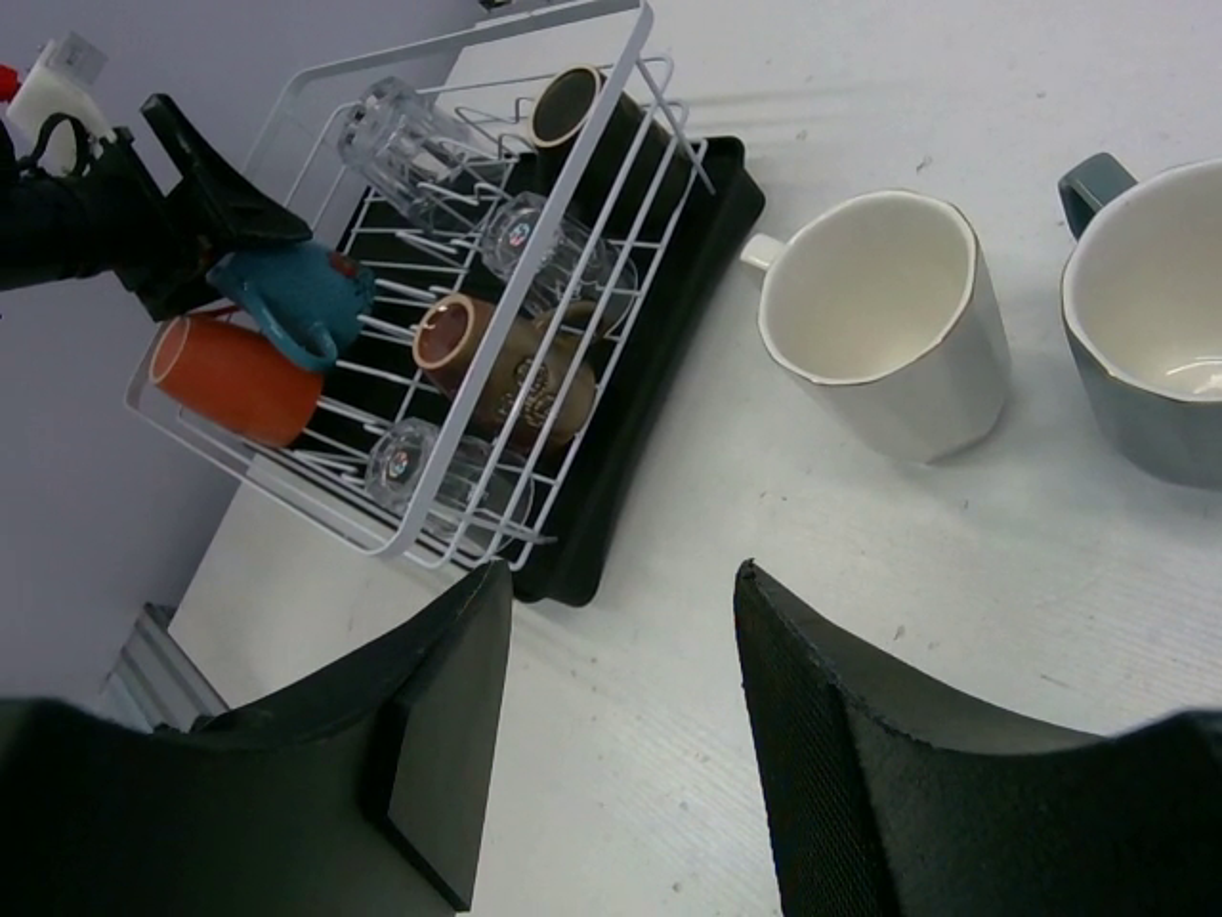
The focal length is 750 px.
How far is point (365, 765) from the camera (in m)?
0.068
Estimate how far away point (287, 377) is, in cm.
57.4
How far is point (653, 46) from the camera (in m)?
0.588
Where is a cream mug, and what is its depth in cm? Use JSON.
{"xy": [883, 344], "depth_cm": 32.4}
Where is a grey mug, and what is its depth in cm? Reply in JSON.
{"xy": [1156, 325], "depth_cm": 26.7}
